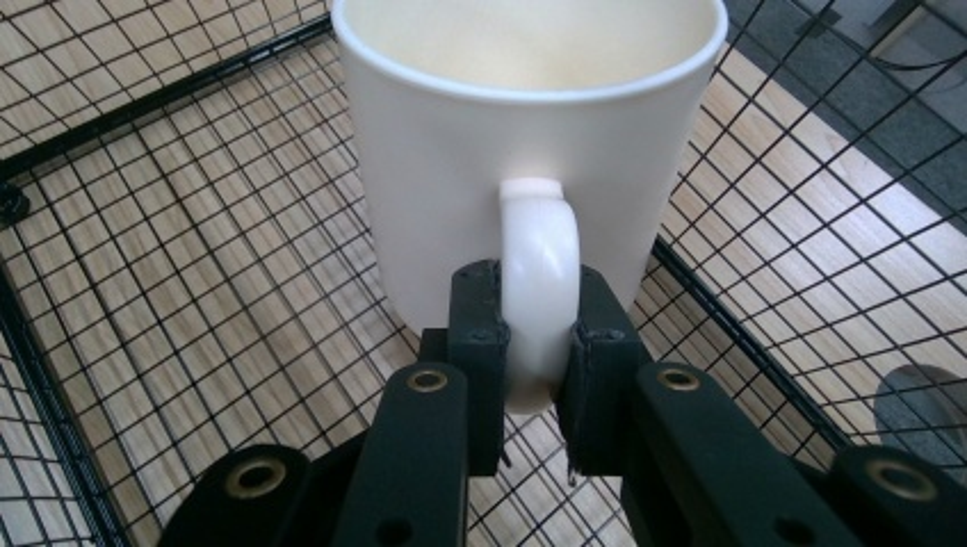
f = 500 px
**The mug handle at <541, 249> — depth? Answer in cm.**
It's about 7.8 cm away.

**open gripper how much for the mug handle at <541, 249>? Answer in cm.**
Close to 1.2 cm.

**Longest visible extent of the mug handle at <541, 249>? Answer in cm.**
Looks like 4.1 cm.

